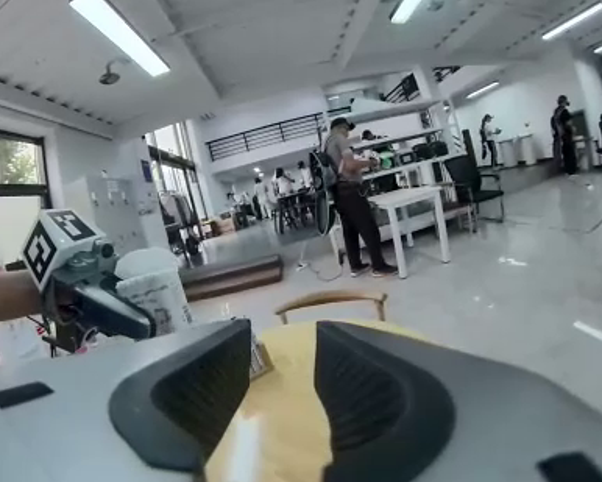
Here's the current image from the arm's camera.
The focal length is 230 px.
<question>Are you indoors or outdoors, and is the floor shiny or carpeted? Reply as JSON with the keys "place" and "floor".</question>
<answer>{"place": "indoors", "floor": "shiny"}</answer>
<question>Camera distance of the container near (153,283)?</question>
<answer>The camera is separated from the container near (153,283) by 0.7ft.</answer>
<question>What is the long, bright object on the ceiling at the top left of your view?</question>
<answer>It is a ceiling light.</answer>
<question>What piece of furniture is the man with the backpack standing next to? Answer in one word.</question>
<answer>Table</answer>
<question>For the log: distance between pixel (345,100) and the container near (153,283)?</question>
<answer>The segment joining pixel (345,100) and the container near (153,283) has a length of 17.8ft.</answer>
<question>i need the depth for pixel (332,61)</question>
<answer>The range from the camera to pixel (332,61) is 10.0ft.</answer>
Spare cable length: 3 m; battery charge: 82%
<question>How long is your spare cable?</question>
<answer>The spare cable is 3 m long.</answer>
